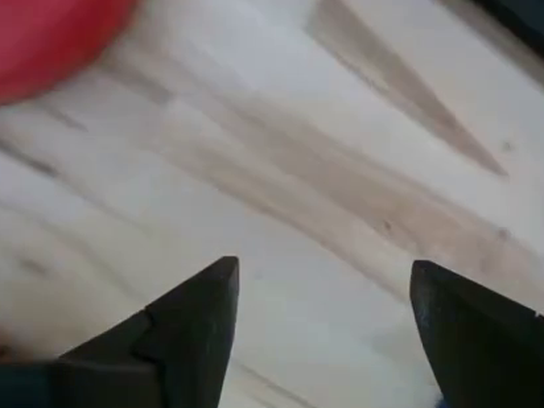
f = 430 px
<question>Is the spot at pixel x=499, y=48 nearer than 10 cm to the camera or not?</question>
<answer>no</answer>
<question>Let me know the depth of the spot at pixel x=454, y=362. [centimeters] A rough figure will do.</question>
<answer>8 cm</answer>
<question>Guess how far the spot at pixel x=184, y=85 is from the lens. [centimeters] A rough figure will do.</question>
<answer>17 cm</answer>
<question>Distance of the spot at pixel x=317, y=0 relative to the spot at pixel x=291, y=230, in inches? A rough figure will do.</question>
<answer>4 in</answer>
